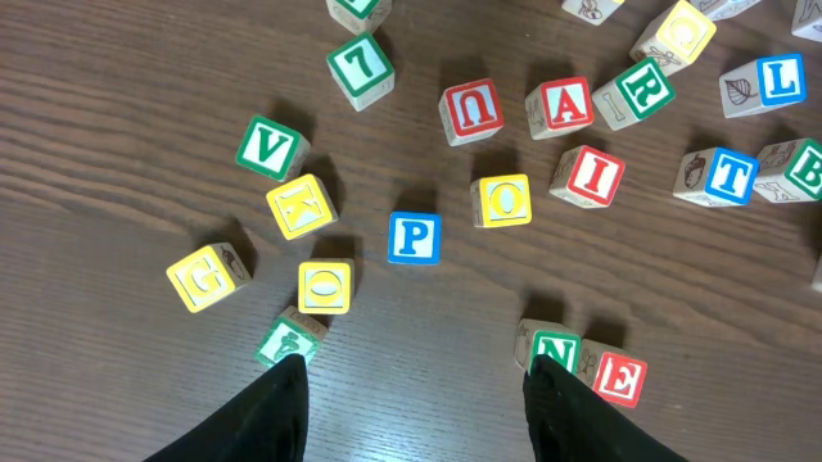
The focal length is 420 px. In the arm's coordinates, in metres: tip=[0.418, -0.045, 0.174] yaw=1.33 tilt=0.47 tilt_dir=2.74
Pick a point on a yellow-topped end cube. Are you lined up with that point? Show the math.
Yellow-topped end cube: pixel (326, 275)
Where the gripper would land: (389, 285)
Offset right in the image ~ -0.037 m
Offset up in the image ~ 0.008 m
Image right, in the arm's axes = (cos(yaw), sin(yaw)) = (cos(1.33), sin(1.33)) = (0.238, 0.971)
Image up, in the arm's axes = (-sin(yaw), cos(yaw)) = (-0.971, 0.238)
Move = offset right * image right + offset up * image up = -0.037 * (0.238, 0.971) + 0.008 * (-0.971, 0.238) = (-0.017, -0.034) m
Target = tip + move = (0.418, -0.045) + (-0.017, -0.034) = (0.401, -0.079) m
Distance to move = sqrt((-0.017)**2 + (-0.034)**2) = 0.038 m
Lined up (within 0.02 m)? 0.038 >= 0.02, so no
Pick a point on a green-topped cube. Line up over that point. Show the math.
Green-topped cube: pixel (361, 66)
Where the gripper would land: (389, 285)
Offset right in the image ~ -0.018 m
Offset up in the image ~ 0.131 m
Image right, in the arm's axes = (cos(yaw), sin(yaw)) = (cos(1.33), sin(1.33)) = (0.238, 0.971)
Image up, in the arm's axes = (-sin(yaw), cos(yaw)) = (-0.971, 0.238)
Move = offset right * image right + offset up * image up = -0.018 * (0.238, 0.971) + 0.131 * (-0.971, 0.238) = (-0.131, 0.014) m
Target = tip + move = (0.418, -0.045) + (-0.131, 0.014) = (0.287, -0.031) m
Distance to move = sqrt((-0.131)**2 + 0.014**2) = 0.132 m
Lined up before the move (within 0.02 m)? 0.132 >= 0.02, so no
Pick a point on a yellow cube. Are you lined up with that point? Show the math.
Yellow cube: pixel (209, 273)
Where the gripper would land: (389, 285)
Offset right in the image ~ -0.103 m
Offset up in the image ~ 0.010 m
Image right, in the arm's axes = (cos(yaw), sin(yaw)) = (cos(1.33), sin(1.33)) = (0.238, 0.971)
Image up, in the arm's axes = (-sin(yaw), cos(yaw)) = (-0.971, 0.238)
Move = offset right * image right + offset up * image up = -0.103 * (0.238, 0.971) + 0.010 * (-0.971, 0.238) = (-0.034, -0.098) m
Target = tip + move = (0.418, -0.045) + (-0.034, -0.098) = (0.384, -0.143) m
Distance to move = sqrt((-0.034)**2 + (-0.098)**2) = 0.104 m
Lined up (within 0.02 m)? 0.104 >= 0.02, so no
